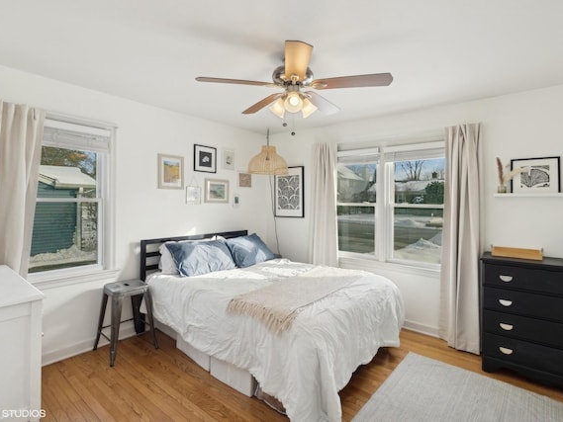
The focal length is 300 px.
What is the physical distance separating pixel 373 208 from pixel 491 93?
5.47ft

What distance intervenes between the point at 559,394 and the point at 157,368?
3.24m

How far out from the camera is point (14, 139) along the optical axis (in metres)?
2.41

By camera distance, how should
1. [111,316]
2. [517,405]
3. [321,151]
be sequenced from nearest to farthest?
[517,405], [111,316], [321,151]

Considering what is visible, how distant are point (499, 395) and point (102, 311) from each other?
3.45m

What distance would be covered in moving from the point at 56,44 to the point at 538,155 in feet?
13.2

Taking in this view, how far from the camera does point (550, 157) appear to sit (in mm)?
2689

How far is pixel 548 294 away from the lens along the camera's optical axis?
2.36 metres

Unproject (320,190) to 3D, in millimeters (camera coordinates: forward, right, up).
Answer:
(4013, 519, 279)

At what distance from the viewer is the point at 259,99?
3086 millimetres

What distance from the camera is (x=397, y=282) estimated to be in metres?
3.55

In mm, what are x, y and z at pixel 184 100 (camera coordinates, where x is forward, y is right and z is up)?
(3127, -1016, 1161)

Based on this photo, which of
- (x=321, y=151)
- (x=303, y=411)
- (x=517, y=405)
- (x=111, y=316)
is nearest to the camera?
(x=303, y=411)

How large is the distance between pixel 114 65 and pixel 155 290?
80.2 inches

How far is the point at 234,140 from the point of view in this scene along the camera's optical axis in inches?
168

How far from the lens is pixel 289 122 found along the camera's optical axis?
400 cm

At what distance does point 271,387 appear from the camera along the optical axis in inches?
78.2

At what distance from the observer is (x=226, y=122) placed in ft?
13.1

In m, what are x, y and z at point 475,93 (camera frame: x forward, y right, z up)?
(2.85, 1.85, 1.12)

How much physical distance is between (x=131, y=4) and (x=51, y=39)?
0.80m

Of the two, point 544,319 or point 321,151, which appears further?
point 321,151

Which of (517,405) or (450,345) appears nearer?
(517,405)
